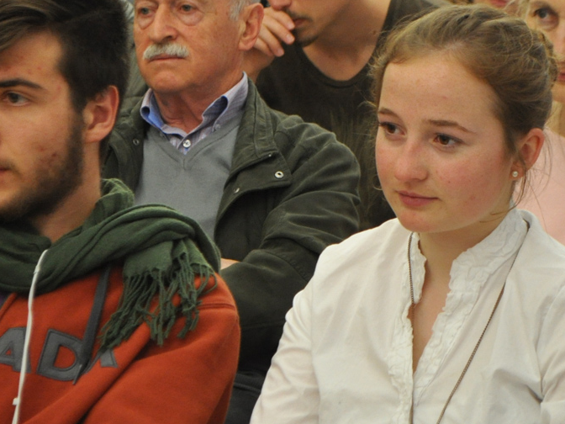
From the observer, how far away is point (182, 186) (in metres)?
2.62

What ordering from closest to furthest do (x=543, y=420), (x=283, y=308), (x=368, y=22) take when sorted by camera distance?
(x=543, y=420) → (x=283, y=308) → (x=368, y=22)

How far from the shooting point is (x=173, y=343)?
1.74 m

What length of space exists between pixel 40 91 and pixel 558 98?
1.04m

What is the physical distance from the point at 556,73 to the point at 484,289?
1.19ft

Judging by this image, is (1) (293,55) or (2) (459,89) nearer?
(2) (459,89)

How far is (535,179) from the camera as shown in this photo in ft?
8.23

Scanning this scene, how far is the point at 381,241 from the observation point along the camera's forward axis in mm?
1805

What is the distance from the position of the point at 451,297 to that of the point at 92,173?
53 centimetres

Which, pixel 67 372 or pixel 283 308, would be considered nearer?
pixel 67 372

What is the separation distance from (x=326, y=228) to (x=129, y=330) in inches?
31.2

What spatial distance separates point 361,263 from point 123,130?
992 mm

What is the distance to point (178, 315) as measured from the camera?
174 cm

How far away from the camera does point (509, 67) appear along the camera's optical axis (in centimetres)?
170

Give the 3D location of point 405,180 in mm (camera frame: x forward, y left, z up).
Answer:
(1663, -149, 38)

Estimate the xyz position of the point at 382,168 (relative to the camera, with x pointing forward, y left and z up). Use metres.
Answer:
(1.69, -0.12, 0.05)

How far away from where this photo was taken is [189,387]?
67.3 inches

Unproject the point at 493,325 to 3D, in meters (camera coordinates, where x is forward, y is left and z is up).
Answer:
(1.68, -0.26, -0.14)

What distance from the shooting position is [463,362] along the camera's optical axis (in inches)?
65.7

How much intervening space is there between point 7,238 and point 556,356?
2.33 ft

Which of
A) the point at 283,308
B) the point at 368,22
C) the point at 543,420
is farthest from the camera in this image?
the point at 368,22

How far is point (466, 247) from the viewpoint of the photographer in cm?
174

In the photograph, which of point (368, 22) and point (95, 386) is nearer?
point (95, 386)
